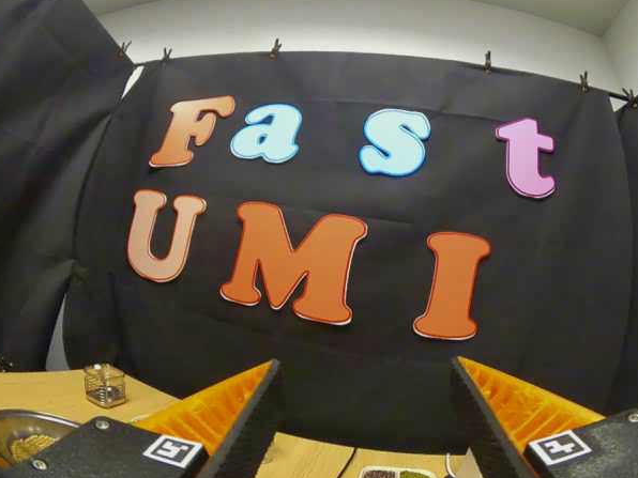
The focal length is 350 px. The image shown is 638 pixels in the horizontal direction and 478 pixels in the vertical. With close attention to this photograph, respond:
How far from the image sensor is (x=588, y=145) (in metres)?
0.68

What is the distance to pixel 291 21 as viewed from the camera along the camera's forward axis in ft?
5.23

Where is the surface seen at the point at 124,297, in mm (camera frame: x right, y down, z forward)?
(-598, 212, 906)

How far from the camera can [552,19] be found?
4.589 ft

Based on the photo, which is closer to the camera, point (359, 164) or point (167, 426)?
point (167, 426)

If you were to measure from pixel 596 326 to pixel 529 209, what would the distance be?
0.39 metres

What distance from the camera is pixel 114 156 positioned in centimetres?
91.6

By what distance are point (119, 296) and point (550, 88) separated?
1471 millimetres

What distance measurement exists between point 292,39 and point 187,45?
669mm

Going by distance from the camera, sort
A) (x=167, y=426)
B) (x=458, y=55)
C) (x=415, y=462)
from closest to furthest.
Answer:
(x=167, y=426)
(x=415, y=462)
(x=458, y=55)

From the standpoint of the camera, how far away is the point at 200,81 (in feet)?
3.09

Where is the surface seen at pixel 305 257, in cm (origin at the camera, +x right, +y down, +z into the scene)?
(-3.2, 4.8, 78.8)

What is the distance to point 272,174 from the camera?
0.83m

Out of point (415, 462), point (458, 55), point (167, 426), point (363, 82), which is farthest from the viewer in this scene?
point (458, 55)

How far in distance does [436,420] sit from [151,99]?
4.476 ft

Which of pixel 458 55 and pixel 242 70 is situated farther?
pixel 458 55

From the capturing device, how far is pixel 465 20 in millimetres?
1474

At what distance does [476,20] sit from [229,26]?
4.935 ft

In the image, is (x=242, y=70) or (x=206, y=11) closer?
(x=242, y=70)

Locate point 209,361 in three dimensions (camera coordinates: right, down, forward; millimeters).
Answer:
(-303, 375, 831)

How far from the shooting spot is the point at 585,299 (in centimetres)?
62.4

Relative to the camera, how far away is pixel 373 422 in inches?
28.81

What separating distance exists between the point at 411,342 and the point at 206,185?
679mm
